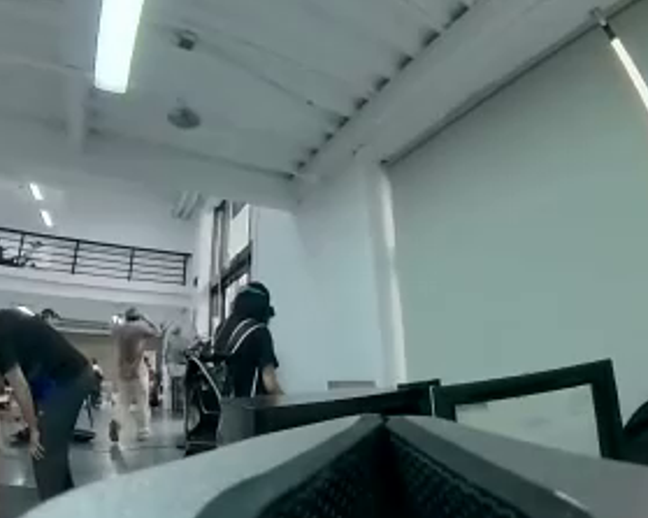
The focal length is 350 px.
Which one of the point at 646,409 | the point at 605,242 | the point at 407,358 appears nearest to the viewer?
the point at 646,409

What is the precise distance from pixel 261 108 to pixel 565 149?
2036 mm

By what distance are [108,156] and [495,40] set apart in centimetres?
293.2

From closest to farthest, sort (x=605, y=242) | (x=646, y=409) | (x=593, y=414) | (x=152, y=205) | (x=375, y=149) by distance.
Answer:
(x=593, y=414) < (x=646, y=409) < (x=605, y=242) < (x=375, y=149) < (x=152, y=205)

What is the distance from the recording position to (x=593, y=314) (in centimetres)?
125.0

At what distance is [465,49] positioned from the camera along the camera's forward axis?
1.626 metres

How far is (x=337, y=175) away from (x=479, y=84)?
4.469 feet

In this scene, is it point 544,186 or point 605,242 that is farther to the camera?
point 544,186

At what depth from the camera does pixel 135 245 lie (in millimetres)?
5944

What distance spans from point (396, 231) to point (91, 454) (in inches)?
143.41

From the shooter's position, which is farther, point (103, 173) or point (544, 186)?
point (103, 173)

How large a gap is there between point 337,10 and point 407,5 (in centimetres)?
39.0

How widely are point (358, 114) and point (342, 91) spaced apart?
23.6 cm

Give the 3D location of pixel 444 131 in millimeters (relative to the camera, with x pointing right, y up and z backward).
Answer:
(791, 860, -2149)

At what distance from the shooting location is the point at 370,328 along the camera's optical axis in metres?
2.259

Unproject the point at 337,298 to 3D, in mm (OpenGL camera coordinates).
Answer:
(102, -300, -2636)

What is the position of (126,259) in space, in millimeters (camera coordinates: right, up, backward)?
(-3676, -12, -6214)

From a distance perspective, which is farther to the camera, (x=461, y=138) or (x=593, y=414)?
(x=461, y=138)

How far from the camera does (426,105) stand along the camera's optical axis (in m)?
2.069

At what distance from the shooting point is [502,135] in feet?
5.741

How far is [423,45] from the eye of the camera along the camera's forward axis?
75.09 inches

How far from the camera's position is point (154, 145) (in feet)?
9.262

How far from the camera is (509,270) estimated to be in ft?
5.404
